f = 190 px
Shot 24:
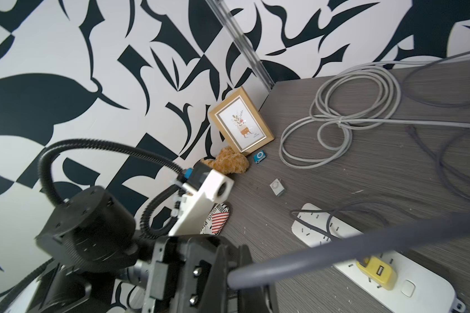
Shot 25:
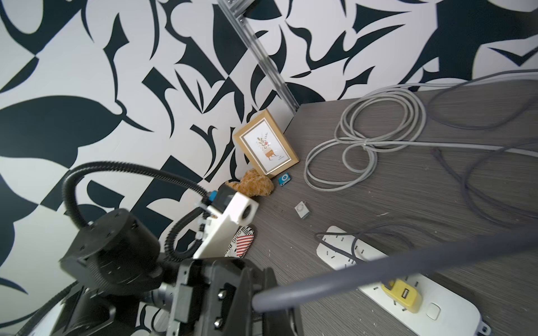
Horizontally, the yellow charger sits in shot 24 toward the right.
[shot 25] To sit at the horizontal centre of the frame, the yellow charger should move left.
